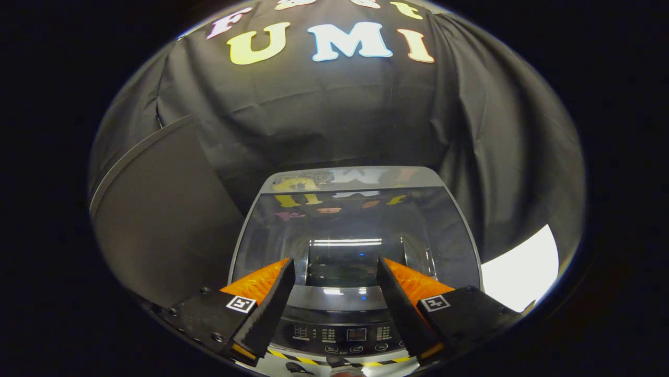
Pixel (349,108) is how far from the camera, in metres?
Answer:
0.644 metres.
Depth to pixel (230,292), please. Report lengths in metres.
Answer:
0.077 metres.
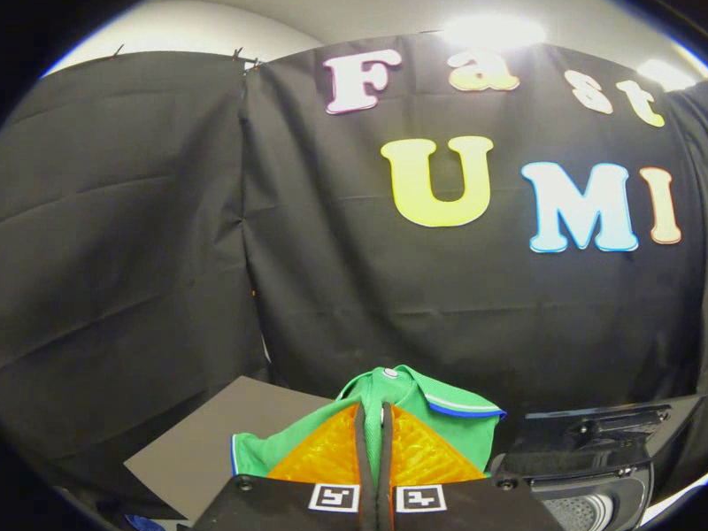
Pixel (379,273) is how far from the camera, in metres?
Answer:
0.849 metres.
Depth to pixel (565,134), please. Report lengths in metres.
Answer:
0.614 metres.
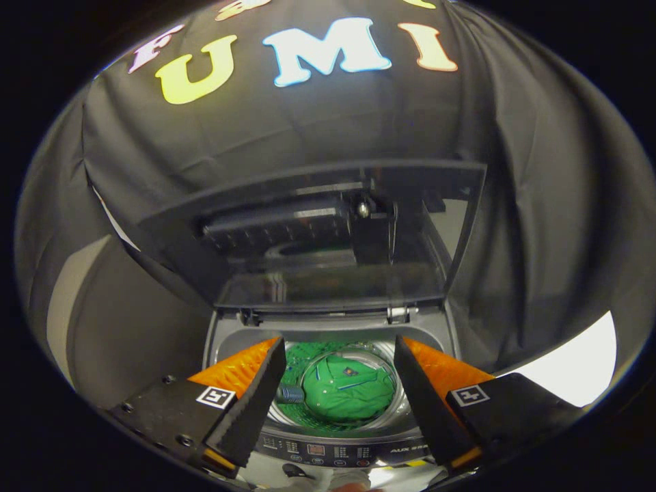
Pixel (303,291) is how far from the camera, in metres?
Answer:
0.273 metres.
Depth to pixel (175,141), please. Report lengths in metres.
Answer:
0.557 metres.
